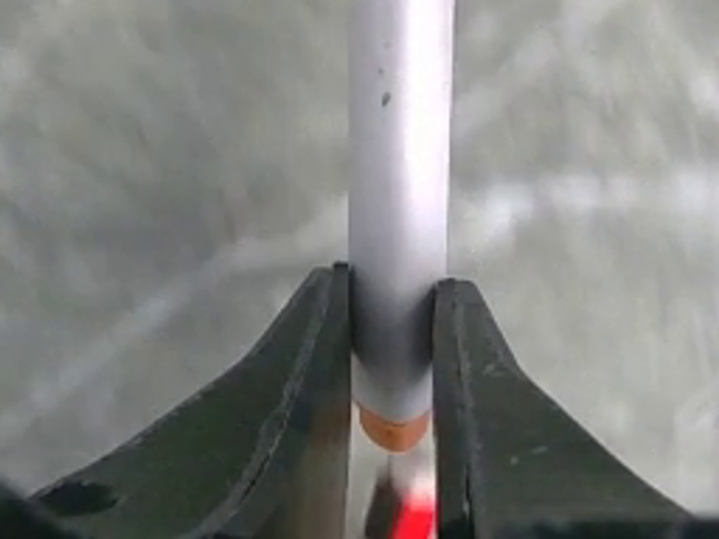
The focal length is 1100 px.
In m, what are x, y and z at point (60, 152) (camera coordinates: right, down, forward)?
(-0.055, -0.022, 0.206)

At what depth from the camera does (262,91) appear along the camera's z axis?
0.220 meters

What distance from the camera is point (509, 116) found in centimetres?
24.9

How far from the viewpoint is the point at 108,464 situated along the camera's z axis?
0.087 meters

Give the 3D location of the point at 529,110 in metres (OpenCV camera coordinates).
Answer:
(0.040, -0.037, 0.251)

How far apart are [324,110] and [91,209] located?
51 millimetres

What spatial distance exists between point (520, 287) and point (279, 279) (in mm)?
65

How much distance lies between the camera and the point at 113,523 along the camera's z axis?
0.237ft

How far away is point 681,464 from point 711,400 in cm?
2.1

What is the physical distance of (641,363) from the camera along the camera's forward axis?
0.979ft

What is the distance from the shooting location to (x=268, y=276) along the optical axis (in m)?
0.236

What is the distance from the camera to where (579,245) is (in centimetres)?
27.3

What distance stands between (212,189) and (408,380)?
87 millimetres

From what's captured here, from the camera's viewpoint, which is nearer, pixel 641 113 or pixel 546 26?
pixel 546 26

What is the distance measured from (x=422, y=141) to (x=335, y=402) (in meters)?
0.035

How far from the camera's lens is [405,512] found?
0.261 m

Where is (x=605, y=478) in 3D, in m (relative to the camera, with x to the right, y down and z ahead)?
(0.019, 0.016, 0.083)

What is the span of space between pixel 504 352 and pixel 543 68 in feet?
0.487

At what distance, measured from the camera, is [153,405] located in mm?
235
